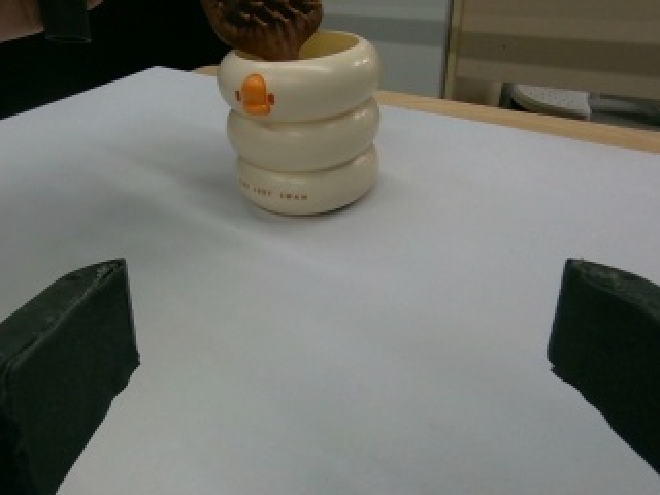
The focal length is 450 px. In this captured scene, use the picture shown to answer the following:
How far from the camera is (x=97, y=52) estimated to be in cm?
86.6

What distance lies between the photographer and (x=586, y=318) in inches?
3.43

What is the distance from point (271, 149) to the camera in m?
0.27

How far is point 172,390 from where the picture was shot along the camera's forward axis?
0.19 metres

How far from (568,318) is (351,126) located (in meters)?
0.20

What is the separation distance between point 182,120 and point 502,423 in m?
0.41

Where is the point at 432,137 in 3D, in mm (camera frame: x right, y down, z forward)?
(88, -96, 397)

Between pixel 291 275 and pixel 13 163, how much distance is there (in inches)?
12.51

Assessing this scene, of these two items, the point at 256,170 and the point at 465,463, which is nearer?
the point at 465,463

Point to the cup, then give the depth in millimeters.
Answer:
[304,124], 263 millimeters

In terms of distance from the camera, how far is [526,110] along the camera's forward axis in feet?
6.14

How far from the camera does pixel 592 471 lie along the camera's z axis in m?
0.16

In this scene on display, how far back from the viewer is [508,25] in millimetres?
1308

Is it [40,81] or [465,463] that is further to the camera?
[40,81]

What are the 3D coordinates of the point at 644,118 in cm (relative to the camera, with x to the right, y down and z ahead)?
(119.4, -49.1, 178.0)

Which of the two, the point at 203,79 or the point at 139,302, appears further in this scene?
the point at 203,79

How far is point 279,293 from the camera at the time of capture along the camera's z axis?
9.53 inches
